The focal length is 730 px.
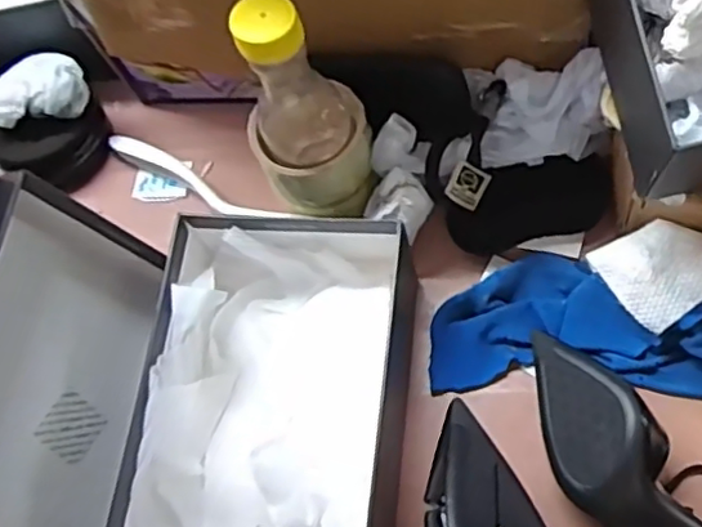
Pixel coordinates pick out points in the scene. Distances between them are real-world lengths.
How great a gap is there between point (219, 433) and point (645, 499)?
29.8cm

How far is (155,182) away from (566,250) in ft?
1.141

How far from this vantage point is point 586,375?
0.462 meters

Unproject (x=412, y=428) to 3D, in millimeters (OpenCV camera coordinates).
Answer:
(47, 120, 519)

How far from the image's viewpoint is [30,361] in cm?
48.8

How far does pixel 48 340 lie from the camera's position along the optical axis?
501 millimetres

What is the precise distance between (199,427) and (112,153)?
267 mm

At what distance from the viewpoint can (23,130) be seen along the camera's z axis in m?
0.656

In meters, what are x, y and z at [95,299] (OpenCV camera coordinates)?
(-0.165, 0.028, 0.536)

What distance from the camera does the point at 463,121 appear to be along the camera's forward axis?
0.556 m

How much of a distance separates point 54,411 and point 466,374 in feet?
0.885

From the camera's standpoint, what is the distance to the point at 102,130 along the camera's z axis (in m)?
0.662

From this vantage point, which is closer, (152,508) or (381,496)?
(381,496)

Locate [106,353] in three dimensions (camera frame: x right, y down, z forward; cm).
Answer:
(-16.1, 6.5, 53.8)

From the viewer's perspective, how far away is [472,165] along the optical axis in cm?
52.4

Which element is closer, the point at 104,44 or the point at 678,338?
the point at 678,338

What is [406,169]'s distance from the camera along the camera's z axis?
555 mm

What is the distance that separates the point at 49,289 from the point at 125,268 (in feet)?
0.213

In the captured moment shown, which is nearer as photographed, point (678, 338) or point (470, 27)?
point (678, 338)

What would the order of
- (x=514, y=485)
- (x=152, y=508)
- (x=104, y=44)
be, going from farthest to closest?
(x=104, y=44)
(x=152, y=508)
(x=514, y=485)

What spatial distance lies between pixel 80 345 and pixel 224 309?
0.096m

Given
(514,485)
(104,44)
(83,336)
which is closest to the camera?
(514,485)

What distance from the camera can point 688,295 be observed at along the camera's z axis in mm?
474
